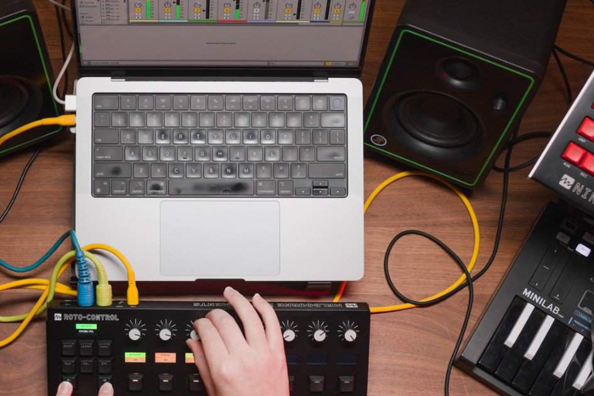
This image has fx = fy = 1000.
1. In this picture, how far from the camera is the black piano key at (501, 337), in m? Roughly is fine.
It's about 1.02 m away.
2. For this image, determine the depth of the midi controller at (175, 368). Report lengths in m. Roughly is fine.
0.99 m from the camera.
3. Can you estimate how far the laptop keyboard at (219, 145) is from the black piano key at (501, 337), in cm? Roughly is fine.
It's about 35 cm.
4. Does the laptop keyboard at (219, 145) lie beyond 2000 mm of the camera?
No.
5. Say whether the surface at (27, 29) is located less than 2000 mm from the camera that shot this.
Yes.
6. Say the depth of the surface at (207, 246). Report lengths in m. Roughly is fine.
I'd say 1.02 m.
